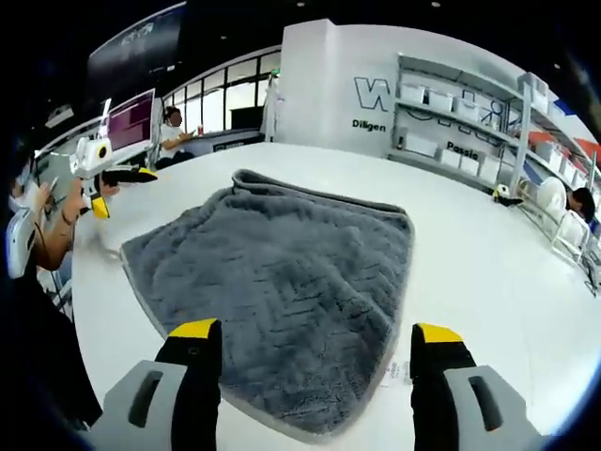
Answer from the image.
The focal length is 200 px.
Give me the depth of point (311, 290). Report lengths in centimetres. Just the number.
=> 19.1
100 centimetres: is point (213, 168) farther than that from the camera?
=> no
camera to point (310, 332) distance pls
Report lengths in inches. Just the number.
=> 6.0
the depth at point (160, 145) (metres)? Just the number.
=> 1.817
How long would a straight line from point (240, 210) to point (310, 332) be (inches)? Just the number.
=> 9.6
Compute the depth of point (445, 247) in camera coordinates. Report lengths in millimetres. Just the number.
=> 280
